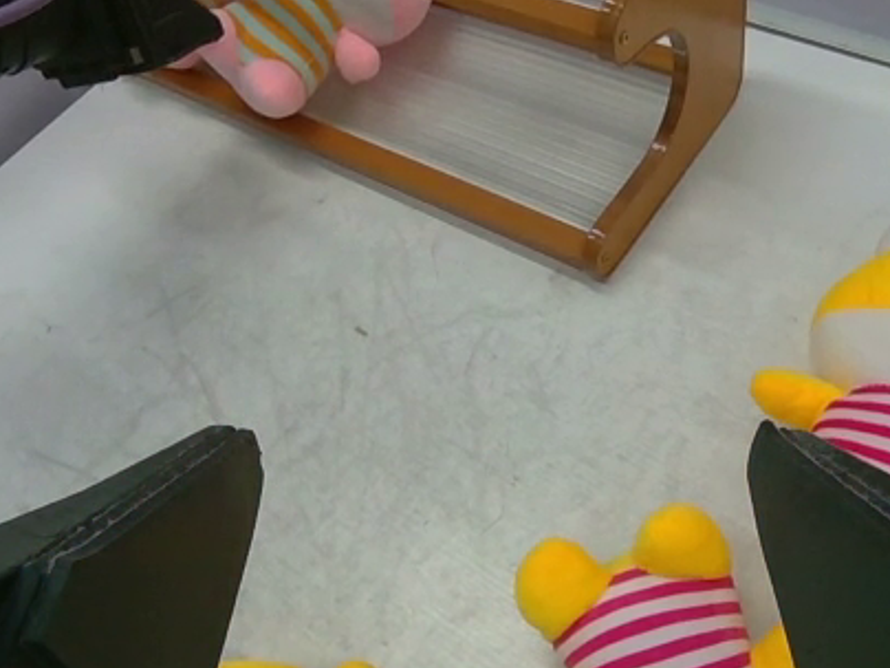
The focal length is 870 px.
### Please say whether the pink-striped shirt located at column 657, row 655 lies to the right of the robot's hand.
Yes.

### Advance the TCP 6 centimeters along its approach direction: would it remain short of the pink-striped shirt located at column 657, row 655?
No.

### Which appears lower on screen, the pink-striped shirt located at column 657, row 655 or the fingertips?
The pink-striped shirt located at column 657, row 655.

